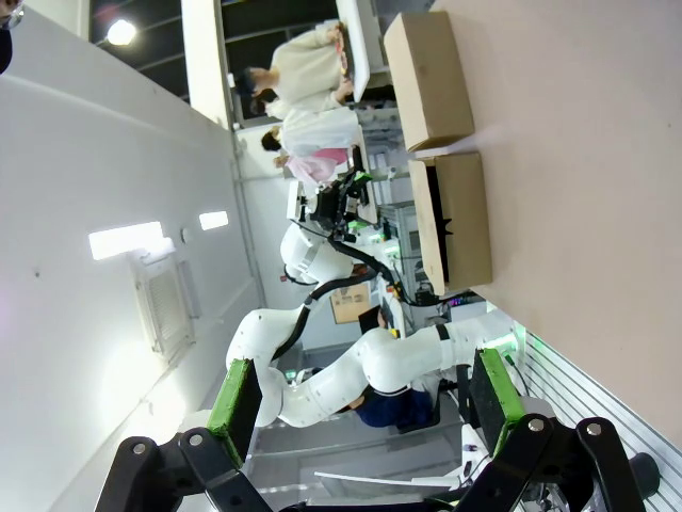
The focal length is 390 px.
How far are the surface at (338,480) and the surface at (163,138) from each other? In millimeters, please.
3389 millimeters or so.
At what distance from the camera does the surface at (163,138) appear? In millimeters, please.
Estimated at 3267 millimeters.
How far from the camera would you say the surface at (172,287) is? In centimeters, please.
Approximately 289.8 centimeters.
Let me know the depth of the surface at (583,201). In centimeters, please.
Roughly 36.9 centimeters.
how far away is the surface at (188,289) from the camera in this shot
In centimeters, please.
It's about 318.0 centimeters away.
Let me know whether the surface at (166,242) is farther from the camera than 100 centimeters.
Yes
